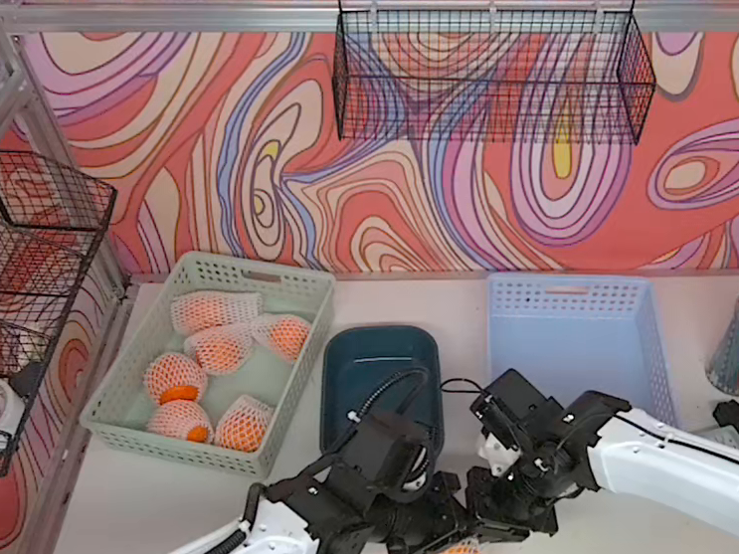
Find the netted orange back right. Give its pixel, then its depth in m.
(284, 334), 1.071 m
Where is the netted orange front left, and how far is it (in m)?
(183, 420), 0.956 m
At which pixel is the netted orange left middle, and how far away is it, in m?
(171, 369), 1.010 m
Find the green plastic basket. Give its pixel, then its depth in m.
(118, 404), 1.025 m
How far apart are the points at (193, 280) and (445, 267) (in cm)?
41.5
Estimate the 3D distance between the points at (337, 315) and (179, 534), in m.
0.662
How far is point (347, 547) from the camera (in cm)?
62.1
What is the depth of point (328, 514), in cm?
61.0
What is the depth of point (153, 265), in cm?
124.4
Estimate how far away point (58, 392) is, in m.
1.085
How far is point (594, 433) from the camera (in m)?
0.625
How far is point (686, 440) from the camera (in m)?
0.581
